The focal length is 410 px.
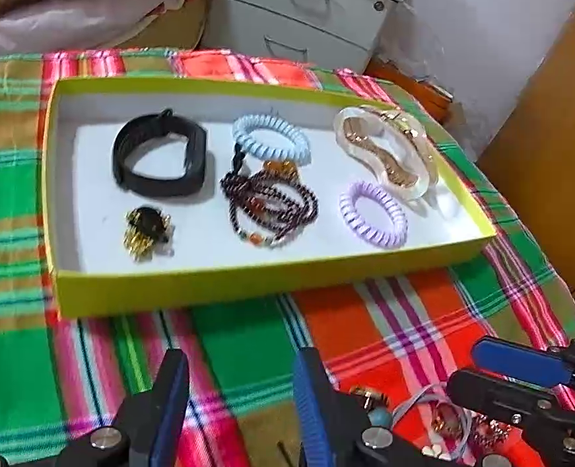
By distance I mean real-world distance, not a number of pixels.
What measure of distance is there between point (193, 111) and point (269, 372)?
0.599ft

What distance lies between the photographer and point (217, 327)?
179mm

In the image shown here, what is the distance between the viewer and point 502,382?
0.506ft

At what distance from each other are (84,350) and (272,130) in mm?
208

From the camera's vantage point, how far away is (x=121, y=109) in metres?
0.24

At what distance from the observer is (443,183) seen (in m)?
0.31

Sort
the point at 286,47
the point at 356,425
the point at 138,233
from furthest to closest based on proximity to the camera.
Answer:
the point at 286,47, the point at 138,233, the point at 356,425

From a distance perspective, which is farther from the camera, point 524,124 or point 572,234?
point 524,124

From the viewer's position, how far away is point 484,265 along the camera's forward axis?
290mm

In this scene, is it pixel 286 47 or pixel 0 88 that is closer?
pixel 0 88

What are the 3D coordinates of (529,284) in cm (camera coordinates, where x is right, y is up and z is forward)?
(21.2, -4.0, 30.6)

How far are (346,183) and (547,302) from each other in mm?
214

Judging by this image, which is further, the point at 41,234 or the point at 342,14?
the point at 342,14

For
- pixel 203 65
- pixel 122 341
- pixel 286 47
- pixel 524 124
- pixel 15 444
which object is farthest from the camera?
pixel 524 124

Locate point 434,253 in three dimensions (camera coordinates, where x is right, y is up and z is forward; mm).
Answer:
(90, -12, 236)

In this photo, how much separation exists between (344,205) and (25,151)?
7.96 inches

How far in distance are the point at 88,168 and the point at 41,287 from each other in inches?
3.19

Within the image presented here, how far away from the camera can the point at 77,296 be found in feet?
0.46

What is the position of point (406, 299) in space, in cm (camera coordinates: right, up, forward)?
(7.2, -3.9, 23.7)

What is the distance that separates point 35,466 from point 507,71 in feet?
5.08

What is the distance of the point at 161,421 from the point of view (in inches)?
3.16

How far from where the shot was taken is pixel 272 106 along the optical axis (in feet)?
0.97

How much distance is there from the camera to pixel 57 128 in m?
0.21
